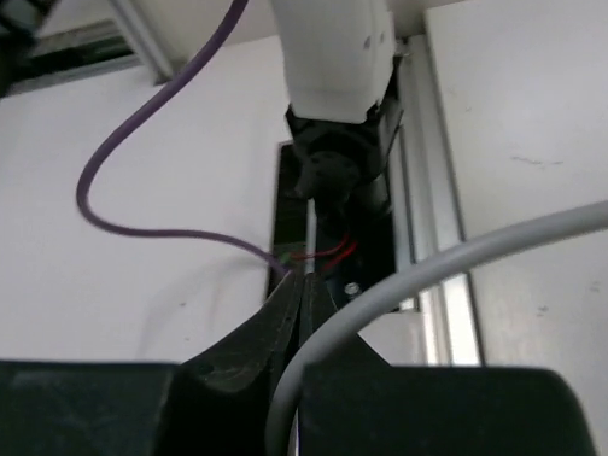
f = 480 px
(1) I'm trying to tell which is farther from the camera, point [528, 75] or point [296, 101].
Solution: point [528, 75]
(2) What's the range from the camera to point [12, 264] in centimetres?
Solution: 51.1
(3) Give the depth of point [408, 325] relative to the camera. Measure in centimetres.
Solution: 35.3
